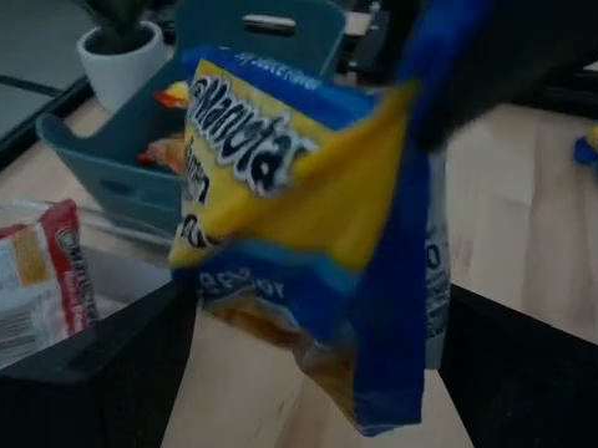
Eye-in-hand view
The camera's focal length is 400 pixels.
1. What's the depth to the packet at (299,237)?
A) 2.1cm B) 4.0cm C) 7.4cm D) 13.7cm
C)
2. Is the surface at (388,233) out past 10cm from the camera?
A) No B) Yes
A)
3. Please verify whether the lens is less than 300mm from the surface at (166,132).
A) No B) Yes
A)
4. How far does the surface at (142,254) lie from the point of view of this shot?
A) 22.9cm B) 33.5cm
B)
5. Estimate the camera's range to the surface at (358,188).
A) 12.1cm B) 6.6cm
B)
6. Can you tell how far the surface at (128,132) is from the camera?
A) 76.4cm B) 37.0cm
B)
